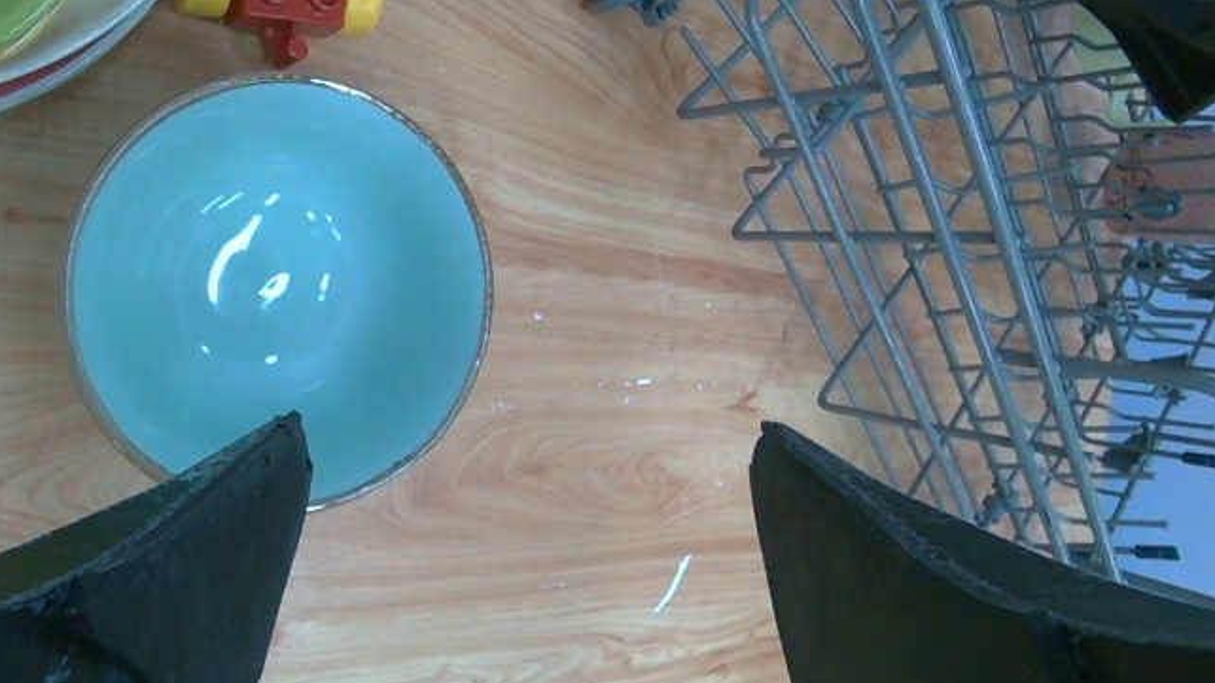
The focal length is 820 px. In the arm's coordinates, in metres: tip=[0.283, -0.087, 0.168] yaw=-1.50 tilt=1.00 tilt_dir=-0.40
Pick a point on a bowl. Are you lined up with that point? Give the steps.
Bowl: at (273, 292)
Going straight down, the gripper lands at: (293, 376)
Offset right in the picture ≈ -0.006 m
Offset up in the picture ≈ 0.026 m
Picture right, in the arm's axes = (cos(yaw), sin(yaw)) = (cos(-1.50), sin(-1.50)) = (0.071, -0.997)
Picture up, in the arm's axes = (-sin(yaw), cos(yaw)) = (0.997, 0.071)
Move = offset right * picture right + offset up * picture up = -0.006 * (0.071, -0.997) + 0.026 * (0.997, 0.071) = (0.025, 0.008) m
New position = tip + move = (0.283, -0.087) + (0.025, 0.008) = (0.308, -0.079) m
Length of the move = sqrt(0.025^2 + 0.008^2) = 0.026 m
Lined up (within 0.02 m)? 0.026 >= 0.02, so no
